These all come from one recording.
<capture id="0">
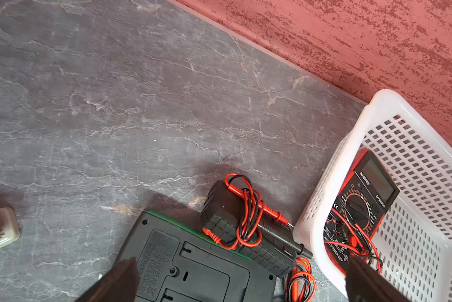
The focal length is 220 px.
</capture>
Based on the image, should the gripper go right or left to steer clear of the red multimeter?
left

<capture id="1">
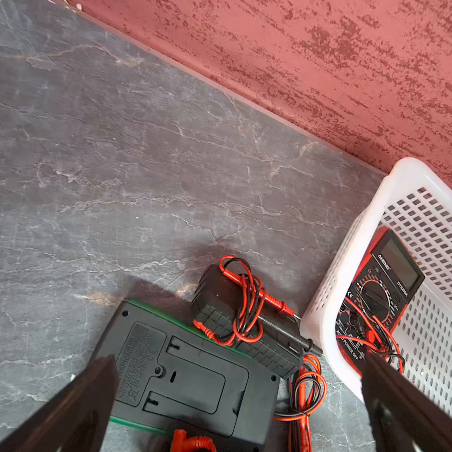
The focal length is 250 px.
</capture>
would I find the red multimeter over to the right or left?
right

